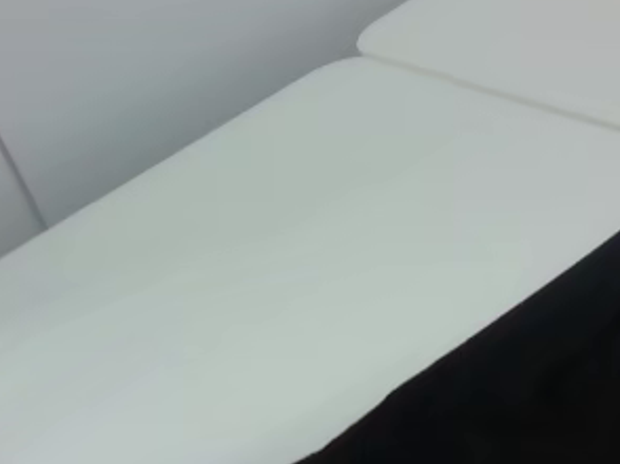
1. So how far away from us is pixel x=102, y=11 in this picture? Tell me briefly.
That's 76.7 centimetres.
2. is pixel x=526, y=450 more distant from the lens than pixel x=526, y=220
no
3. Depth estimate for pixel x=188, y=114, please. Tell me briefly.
About 81.5 centimetres from the camera.
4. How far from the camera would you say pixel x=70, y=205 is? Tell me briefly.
Roughly 80.2 centimetres.
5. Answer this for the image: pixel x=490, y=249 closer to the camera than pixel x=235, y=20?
yes
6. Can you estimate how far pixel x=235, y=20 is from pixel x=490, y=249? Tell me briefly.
Estimated: 31.2 centimetres.
